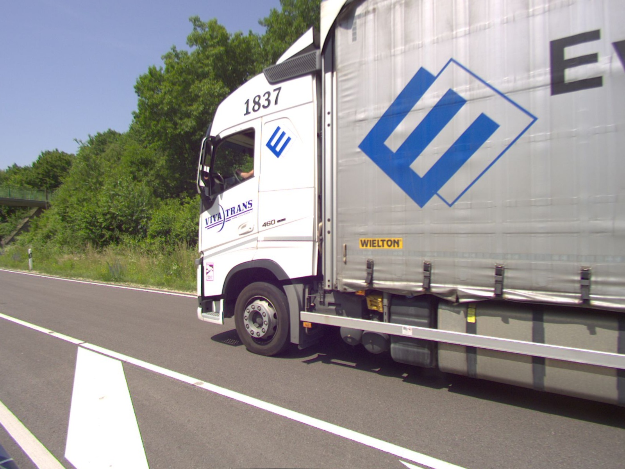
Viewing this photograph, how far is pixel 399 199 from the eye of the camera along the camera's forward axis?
383 centimetres

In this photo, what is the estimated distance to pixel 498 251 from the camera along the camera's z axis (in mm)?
3442

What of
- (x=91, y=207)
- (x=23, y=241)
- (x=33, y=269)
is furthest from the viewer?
(x=23, y=241)

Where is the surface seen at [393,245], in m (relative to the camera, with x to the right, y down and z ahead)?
(0.79, 0.11, 3.89)

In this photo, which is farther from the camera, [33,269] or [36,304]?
[33,269]

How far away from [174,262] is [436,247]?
13.8m

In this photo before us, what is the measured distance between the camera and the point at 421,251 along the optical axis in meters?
3.80

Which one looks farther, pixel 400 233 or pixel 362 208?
pixel 362 208

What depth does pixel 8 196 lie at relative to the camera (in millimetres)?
37639

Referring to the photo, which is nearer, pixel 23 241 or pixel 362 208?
pixel 362 208

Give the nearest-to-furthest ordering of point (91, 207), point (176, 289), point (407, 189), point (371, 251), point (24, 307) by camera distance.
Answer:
point (407, 189), point (371, 251), point (24, 307), point (176, 289), point (91, 207)

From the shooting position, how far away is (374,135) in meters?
4.11

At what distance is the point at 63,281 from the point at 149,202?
30.2 ft

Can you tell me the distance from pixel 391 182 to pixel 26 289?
41.0 feet

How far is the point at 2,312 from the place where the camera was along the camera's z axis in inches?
297

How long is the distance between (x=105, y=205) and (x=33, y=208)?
32110mm

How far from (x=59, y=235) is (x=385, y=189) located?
101ft

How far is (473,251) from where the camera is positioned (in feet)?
11.6

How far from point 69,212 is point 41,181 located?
4431 cm

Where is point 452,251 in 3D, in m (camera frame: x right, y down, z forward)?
(1.27, 0.15, 3.65)

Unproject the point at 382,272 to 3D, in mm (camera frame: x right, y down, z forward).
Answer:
(681, 355, 3860)

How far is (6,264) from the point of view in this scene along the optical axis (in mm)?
22491

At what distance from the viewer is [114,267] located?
14447 millimetres
